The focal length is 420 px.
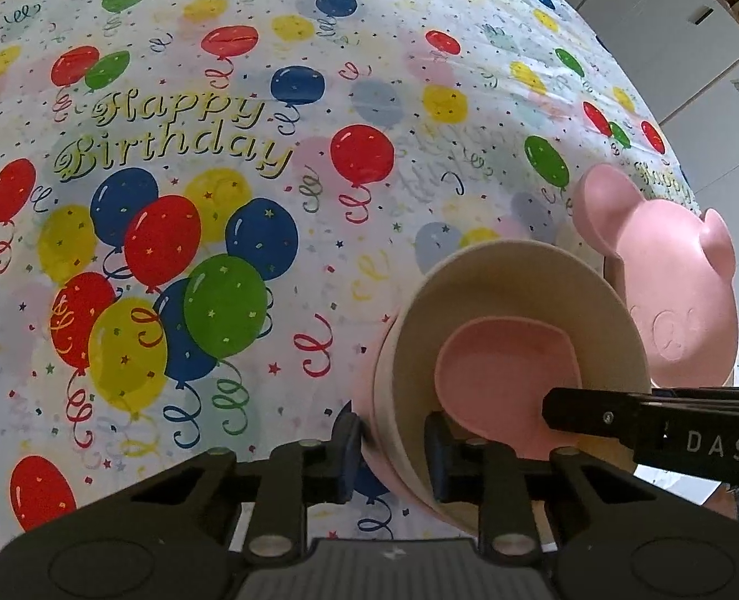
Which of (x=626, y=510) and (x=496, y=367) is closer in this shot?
(x=626, y=510)

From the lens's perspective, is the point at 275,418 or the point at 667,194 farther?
the point at 667,194

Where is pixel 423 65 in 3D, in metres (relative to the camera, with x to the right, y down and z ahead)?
(0.043, -0.203, 0.316)

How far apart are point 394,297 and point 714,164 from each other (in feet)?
6.89

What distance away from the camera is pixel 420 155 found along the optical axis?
0.912 feet

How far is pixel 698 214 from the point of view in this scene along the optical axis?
15.95 inches

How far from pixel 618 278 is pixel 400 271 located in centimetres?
14.0

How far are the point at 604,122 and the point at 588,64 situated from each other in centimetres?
13.4

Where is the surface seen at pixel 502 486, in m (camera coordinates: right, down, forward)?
(0.027, 0.037, 0.075)

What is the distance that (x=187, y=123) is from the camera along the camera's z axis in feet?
0.76

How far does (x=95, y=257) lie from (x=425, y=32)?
344 mm

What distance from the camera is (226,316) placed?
0.20 metres

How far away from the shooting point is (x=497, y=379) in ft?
0.53

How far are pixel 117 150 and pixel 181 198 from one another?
0.06 metres

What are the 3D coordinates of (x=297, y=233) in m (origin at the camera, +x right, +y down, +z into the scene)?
(-0.041, -0.037, 0.230)

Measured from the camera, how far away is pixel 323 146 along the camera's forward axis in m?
0.26

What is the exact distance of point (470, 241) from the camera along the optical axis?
0.865ft

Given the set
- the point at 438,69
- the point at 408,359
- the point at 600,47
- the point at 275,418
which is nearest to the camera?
the point at 408,359

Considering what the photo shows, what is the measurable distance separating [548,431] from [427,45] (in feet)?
1.12

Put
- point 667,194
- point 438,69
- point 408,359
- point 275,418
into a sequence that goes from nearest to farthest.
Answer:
point 408,359 < point 275,418 < point 438,69 < point 667,194

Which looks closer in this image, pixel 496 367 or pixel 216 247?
pixel 496 367

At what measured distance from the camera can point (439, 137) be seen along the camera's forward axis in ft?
0.95

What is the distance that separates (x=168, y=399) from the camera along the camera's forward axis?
0.18 m
